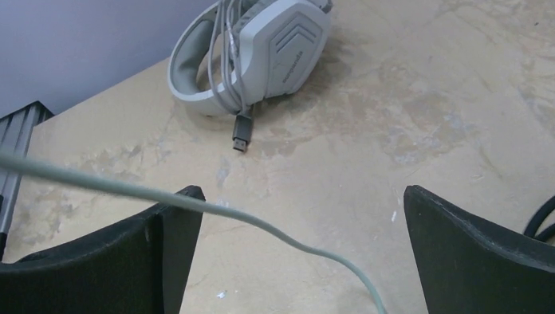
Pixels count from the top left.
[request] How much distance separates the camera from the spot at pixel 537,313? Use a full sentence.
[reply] The distance from the camera to the spot at pixel 537,313 is 61 millimeters.
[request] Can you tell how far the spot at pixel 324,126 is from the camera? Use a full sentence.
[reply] From the lens, the spot at pixel 324,126 is about 354 millimeters away.
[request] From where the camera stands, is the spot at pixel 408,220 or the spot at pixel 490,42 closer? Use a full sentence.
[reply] Looking at the spot at pixel 408,220 and the spot at pixel 490,42, what sits nearer the lens is the spot at pixel 408,220.
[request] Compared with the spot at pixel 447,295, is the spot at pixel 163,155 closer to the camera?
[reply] no
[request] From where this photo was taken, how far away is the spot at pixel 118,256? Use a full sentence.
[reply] The depth at the spot at pixel 118,256 is 86 millimeters.
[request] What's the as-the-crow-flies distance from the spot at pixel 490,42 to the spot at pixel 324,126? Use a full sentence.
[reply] A string stretched from the spot at pixel 490,42 to the spot at pixel 324,126 would measure 199 millimeters.
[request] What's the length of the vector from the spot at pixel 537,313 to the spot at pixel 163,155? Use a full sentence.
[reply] The direct distance between the spot at pixel 537,313 and the spot at pixel 163,155 works out to 400 millimeters.
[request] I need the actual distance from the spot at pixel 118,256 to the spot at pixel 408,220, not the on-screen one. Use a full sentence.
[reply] The real-world distance between the spot at pixel 118,256 and the spot at pixel 408,220 is approximately 107 millimeters.
